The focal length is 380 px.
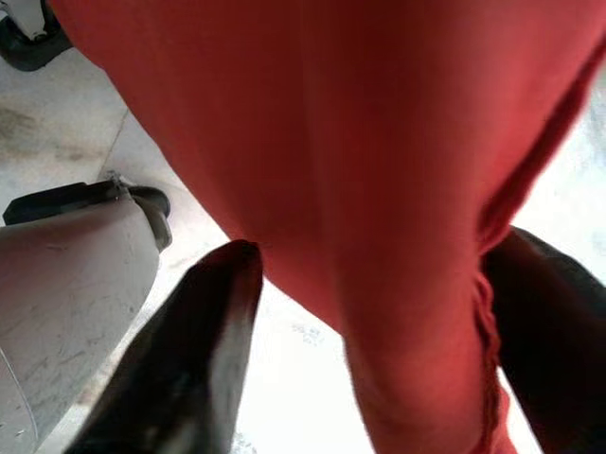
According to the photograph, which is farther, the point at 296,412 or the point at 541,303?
the point at 296,412

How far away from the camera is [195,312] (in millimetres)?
66

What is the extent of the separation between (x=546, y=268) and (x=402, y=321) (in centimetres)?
3.2

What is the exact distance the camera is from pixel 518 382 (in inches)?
2.95

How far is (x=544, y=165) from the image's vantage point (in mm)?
64

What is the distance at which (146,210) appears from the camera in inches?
12.21

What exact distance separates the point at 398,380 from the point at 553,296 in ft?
0.103

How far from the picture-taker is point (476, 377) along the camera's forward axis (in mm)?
71

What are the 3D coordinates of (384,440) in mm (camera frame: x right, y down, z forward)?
(17, 45, 78)

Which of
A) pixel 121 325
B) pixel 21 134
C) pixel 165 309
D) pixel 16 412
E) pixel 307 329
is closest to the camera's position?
pixel 165 309

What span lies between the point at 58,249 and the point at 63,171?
1.559 ft

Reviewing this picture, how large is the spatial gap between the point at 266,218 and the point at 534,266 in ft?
0.198

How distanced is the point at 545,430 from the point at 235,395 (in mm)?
56

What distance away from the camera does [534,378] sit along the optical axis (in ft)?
0.228

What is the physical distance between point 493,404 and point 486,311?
0.065ft

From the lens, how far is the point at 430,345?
0.062m

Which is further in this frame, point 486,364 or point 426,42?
point 486,364

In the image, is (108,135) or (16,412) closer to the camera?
(16,412)

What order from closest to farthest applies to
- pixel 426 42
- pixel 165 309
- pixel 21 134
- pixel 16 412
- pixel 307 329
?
pixel 426 42 < pixel 165 309 < pixel 16 412 < pixel 21 134 < pixel 307 329

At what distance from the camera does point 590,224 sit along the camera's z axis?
0.796 metres

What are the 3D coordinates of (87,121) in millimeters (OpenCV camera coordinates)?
(-313, -145, 559)

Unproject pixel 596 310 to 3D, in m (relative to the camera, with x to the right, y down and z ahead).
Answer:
(0.048, 0.015, 0.062)

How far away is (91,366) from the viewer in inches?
6.30
